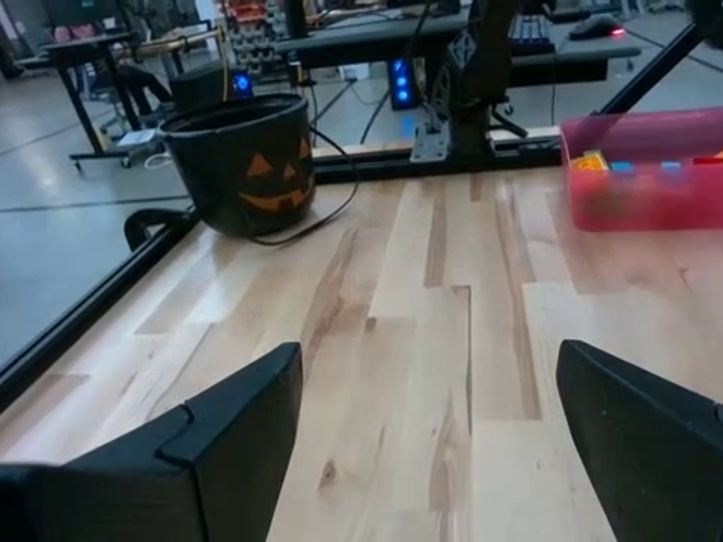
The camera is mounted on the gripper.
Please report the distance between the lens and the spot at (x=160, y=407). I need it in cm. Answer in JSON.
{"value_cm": 36.4}
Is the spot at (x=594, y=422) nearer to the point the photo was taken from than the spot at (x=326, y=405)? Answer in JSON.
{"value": true}
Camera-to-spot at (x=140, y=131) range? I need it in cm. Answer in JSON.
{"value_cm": 409.7}
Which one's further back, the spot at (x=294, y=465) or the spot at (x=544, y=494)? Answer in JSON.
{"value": "spot at (x=294, y=465)"}
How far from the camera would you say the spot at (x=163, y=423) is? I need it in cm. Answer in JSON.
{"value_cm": 6.9}
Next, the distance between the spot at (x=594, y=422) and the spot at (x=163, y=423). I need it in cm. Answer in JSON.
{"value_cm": 7.4}
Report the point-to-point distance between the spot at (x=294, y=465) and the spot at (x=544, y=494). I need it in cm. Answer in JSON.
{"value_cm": 14.5}
